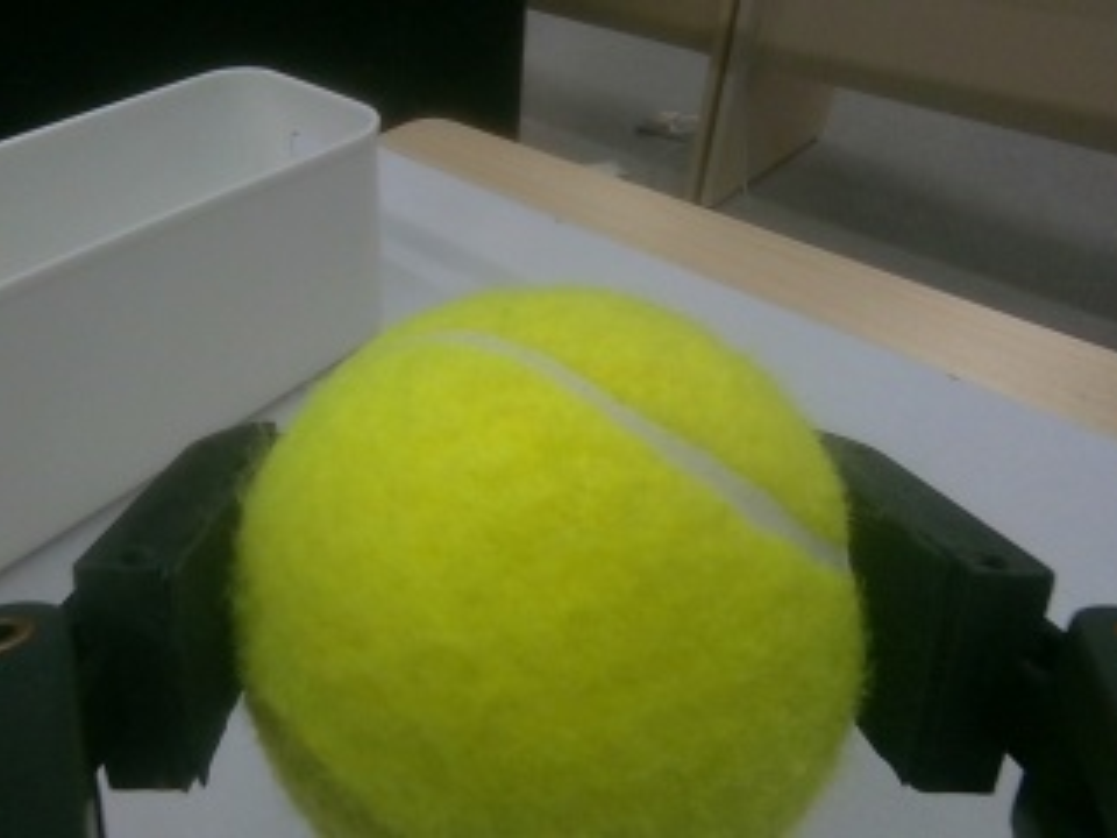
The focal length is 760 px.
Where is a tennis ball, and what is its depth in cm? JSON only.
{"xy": [546, 602], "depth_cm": 6.2}
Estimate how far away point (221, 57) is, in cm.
119.6
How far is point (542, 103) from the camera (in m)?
2.220
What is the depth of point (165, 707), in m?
0.068
